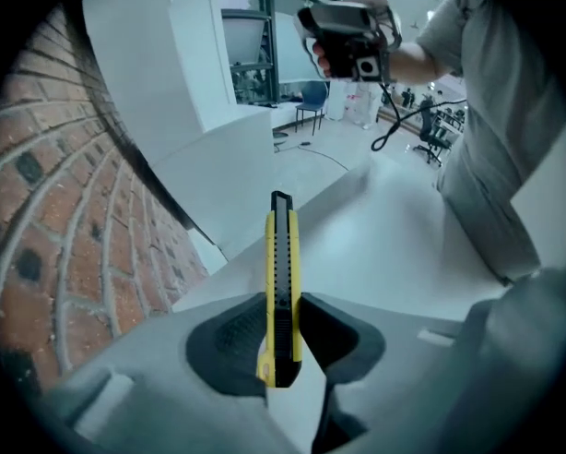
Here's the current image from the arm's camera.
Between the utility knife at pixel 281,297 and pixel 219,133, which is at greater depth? Pixel 219,133
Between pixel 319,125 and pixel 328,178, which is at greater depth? Pixel 319,125
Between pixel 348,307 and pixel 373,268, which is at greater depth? Pixel 373,268
